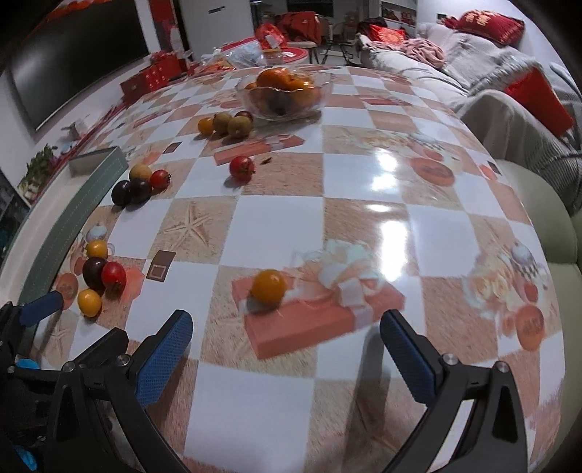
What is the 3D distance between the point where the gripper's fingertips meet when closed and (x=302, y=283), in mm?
19

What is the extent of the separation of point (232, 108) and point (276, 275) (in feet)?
0.959

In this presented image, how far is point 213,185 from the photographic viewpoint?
0.187 meters

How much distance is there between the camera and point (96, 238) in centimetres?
17.1

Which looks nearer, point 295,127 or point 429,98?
point 295,127

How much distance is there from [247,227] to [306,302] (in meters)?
0.069

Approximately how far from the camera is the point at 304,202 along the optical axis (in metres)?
0.166

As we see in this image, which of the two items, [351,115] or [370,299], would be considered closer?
[370,299]

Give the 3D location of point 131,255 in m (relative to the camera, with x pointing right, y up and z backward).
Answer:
(-0.129, -0.006, -0.155)

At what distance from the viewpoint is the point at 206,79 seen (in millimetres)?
408

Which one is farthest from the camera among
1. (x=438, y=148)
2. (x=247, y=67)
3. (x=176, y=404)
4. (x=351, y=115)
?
(x=247, y=67)

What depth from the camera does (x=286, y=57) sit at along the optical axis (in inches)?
37.63

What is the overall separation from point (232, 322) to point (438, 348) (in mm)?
126

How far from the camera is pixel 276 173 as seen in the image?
0.188 meters

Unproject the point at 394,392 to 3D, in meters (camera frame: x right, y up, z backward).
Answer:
(0.059, -0.078, -0.093)

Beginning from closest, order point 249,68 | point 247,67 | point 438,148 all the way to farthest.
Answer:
point 438,148 < point 249,68 < point 247,67

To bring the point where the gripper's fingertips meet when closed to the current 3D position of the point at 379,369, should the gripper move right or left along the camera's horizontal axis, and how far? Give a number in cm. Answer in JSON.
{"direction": "right", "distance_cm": 5.0}

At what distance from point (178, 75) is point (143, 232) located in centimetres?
101.4

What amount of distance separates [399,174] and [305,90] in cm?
13.1

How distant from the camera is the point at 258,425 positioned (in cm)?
9.0

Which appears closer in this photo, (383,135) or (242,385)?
(242,385)

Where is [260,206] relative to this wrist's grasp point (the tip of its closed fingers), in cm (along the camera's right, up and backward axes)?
(-2.0, 6.9, -3.8)

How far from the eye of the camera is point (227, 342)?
11.7cm

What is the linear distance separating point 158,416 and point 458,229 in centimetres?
25.4

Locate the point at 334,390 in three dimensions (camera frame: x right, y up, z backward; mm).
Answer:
(26, -74, -99)

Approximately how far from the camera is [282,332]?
118 mm

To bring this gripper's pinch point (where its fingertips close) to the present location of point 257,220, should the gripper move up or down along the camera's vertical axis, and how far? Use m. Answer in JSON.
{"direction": "up", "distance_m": 0.057}
